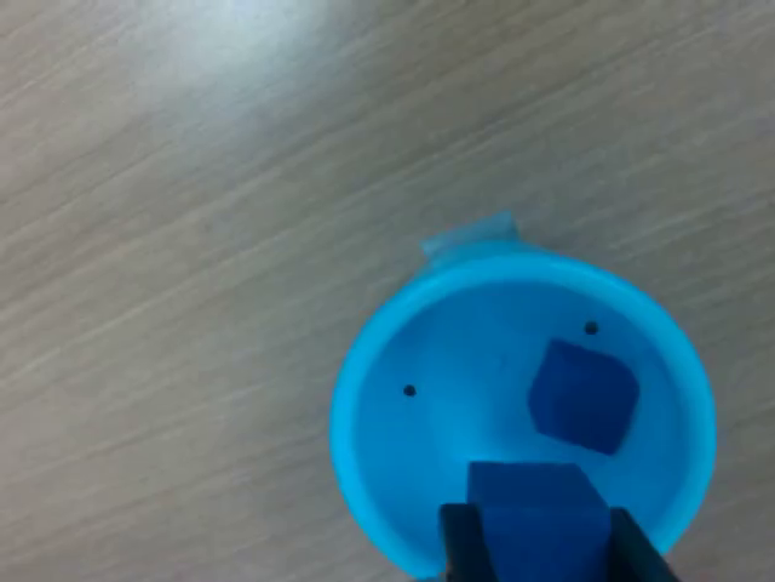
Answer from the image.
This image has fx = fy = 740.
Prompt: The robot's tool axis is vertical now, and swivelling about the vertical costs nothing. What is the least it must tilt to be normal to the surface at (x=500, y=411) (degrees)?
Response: 1

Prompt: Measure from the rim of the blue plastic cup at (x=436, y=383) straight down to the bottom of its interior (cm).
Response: 7.0

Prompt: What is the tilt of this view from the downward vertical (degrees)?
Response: 14

